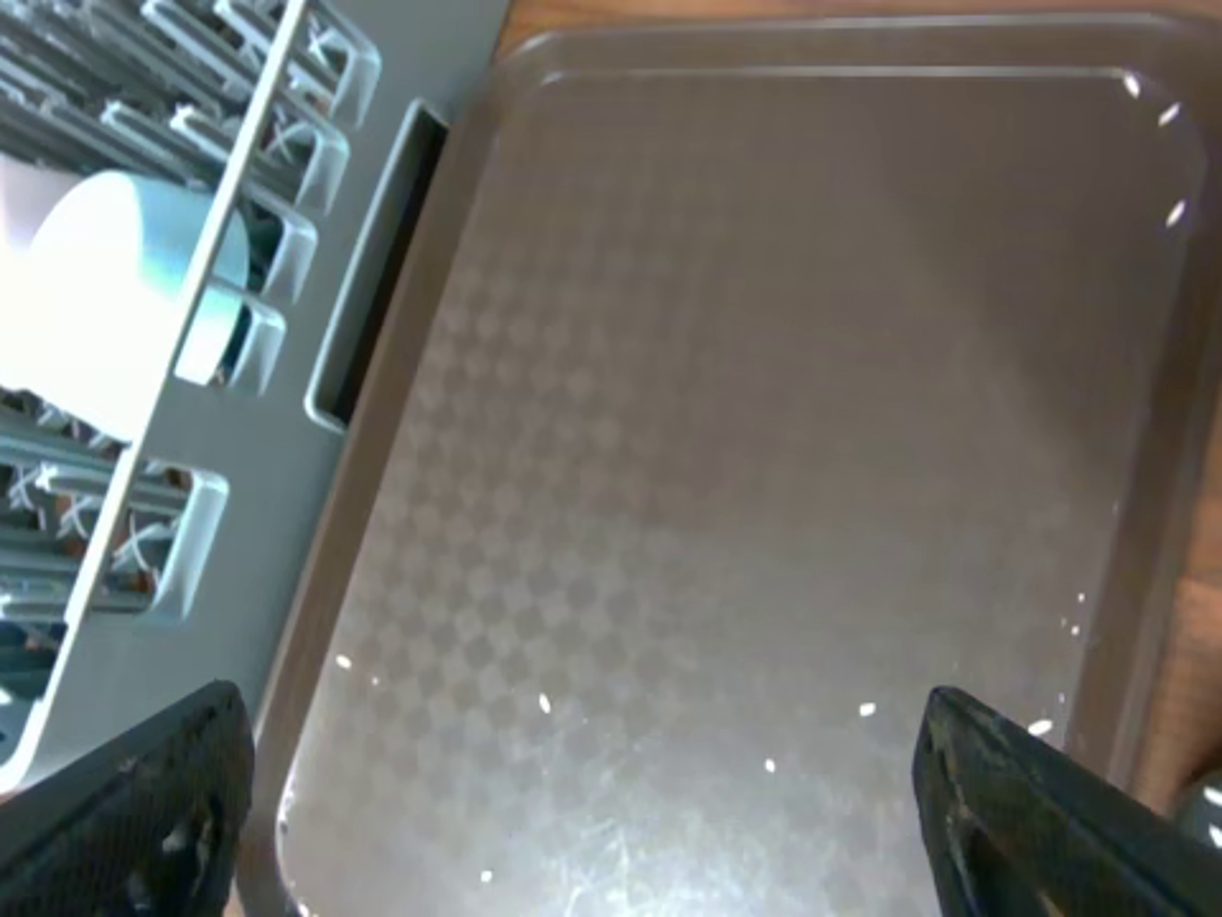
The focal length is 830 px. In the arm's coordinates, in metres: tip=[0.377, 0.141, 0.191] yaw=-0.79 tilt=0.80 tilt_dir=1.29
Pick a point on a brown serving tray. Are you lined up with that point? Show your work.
Brown serving tray: pixel (775, 457)
Where the gripper would land if lowered vertically: (845, 701)
Offset right in the picture ≈ -0.019 m
Offset up in the picture ≈ 0.082 m
Picture right, in the arm's axes = (cos(yaw), sin(yaw)) = (cos(-0.79), sin(-0.79)) = (0.704, -0.710)
Picture up, in the arm's axes = (-sin(yaw), cos(yaw)) = (0.710, 0.704)
Move = offset right × picture right + offset up × picture up = -0.019 × (0.704, -0.710) + 0.082 × (0.710, 0.704) = (0.045, 0.071) m
Goal = tip + move = (0.377, 0.141) + (0.045, 0.071) = (0.422, 0.212) m
Distance to move = √(0.045² + 0.071²) = 0.084 m
Lined up (within 0.02 m)? 0.084 ≥ 0.02, so no
